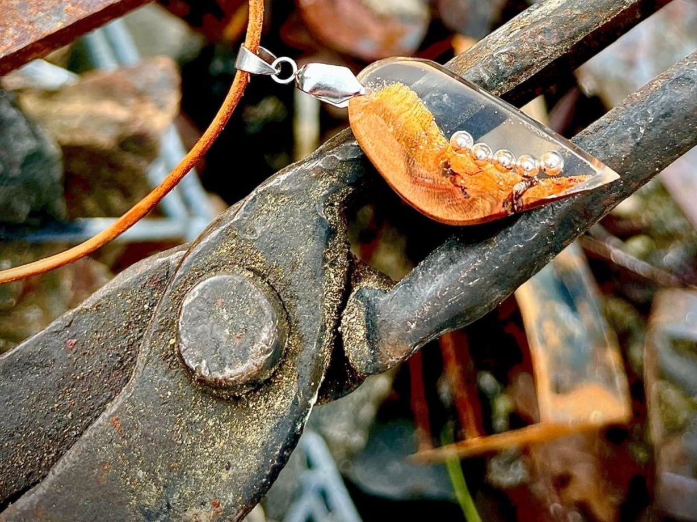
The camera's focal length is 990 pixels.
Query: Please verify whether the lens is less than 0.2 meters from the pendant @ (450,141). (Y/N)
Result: Y
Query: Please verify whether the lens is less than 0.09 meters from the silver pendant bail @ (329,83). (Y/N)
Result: N
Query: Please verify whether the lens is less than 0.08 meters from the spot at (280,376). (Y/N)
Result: N
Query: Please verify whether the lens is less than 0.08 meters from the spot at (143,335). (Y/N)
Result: N
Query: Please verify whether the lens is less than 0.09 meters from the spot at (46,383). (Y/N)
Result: N
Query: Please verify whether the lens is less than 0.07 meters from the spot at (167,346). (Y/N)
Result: N
